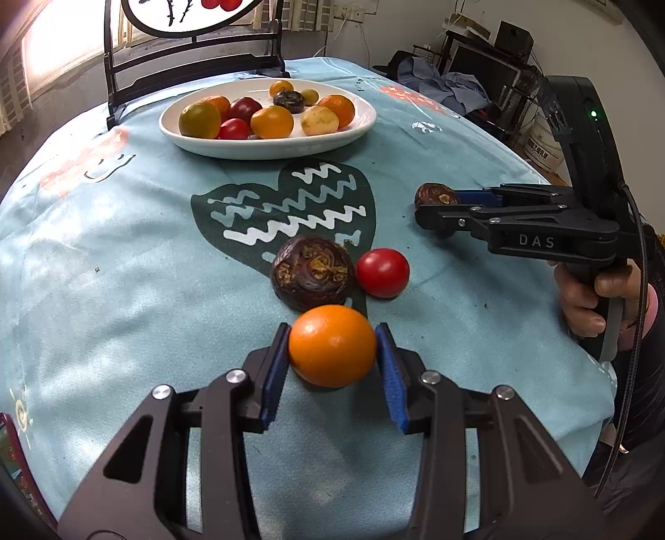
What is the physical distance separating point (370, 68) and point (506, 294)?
1.47m

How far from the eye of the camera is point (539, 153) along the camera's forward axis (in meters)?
0.90

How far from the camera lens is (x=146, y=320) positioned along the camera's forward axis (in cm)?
11.6

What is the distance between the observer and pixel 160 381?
3.88 inches

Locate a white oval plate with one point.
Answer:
(361, 124)

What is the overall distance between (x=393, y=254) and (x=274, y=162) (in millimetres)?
140

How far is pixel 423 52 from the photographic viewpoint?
3.400ft

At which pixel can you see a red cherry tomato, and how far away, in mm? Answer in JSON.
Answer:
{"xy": [382, 273], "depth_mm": 138}

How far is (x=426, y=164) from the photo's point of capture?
0.26 metres

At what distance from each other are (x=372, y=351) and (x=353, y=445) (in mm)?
50

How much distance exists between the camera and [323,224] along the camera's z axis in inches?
7.16

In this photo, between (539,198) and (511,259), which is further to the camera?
(511,259)

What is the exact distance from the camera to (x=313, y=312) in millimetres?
108

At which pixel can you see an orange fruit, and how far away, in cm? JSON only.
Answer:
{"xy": [332, 345], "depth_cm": 9.5}

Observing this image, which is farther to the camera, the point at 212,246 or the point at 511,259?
the point at 511,259

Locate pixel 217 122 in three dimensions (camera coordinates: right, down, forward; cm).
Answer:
(-10.0, -12.3, 18.2)

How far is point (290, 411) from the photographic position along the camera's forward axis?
0.10 meters

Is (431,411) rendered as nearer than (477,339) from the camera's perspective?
Yes

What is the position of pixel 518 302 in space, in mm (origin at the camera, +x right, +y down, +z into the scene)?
(148, 31, 162)
